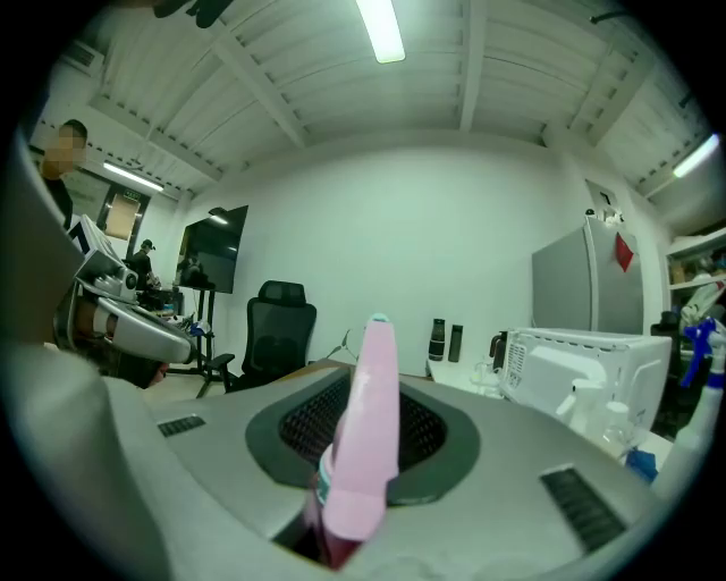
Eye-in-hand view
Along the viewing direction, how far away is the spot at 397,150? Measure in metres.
1.244 m
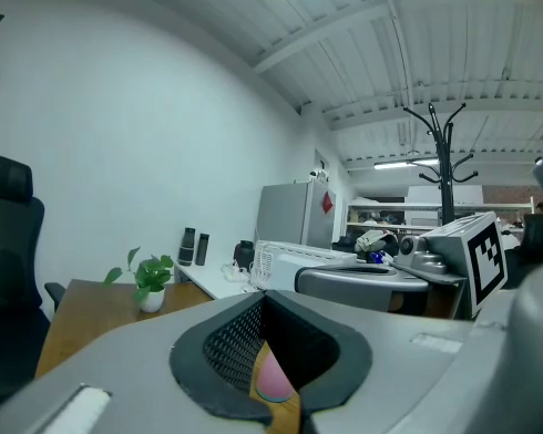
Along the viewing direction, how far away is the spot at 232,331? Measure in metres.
0.072 m
